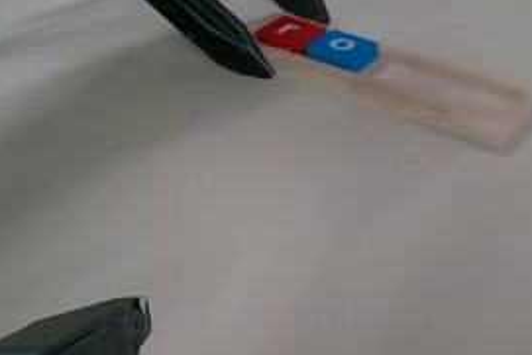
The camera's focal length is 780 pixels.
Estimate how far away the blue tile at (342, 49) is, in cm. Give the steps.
True size ≈ 3.8 cm
Edges: (315, 41), (375, 60)
Apparent size = sqrt((375 - 315)^2 + (60 - 41)^2) = 63 px
Depth = focal length * true size / apparent size = 780 * 3.8 / 63 = 47.0 cm
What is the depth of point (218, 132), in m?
0.383
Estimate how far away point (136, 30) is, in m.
0.467
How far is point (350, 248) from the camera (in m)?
0.315
